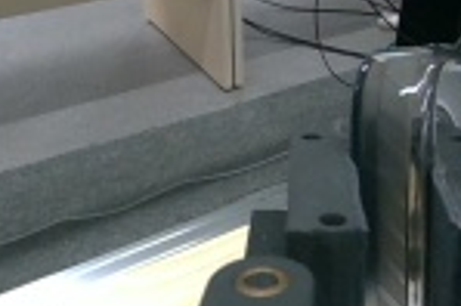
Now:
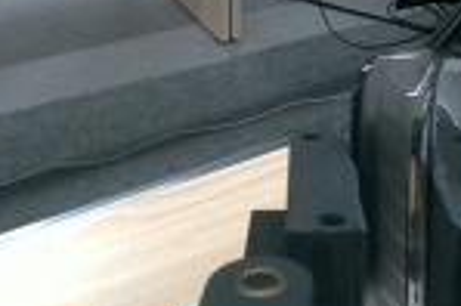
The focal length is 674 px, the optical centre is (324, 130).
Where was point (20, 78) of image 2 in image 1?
[29, 133]
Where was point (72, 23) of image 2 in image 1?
[79, 76]
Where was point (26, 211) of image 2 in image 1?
[37, 266]
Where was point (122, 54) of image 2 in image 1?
[128, 104]
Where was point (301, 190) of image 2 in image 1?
on the gripper
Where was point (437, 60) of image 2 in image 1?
on the gripper
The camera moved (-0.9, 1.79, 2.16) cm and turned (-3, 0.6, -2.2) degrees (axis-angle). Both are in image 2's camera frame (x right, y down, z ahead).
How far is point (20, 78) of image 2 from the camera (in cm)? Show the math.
Same point in image 1: (29, 133)
Lens distortion: small
With the camera's turn undone = (29, 133) rotated by (3, -0.6, 2.2) degrees = (21, 86)
Shift in y = 86 - 78 = 8 px, too small to triangulate
Depth by eye ≈ 160.7 cm
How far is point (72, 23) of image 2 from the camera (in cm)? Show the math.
Same point in image 1: (79, 76)
Lens distortion: small
With the camera's turn undone = (79, 76) rotated by (3, -0.6, 2.2) degrees = (72, 30)
Shift in y = 30 - 23 = 7 px, too small to triangulate
Depth by eye ≈ 182.4 cm
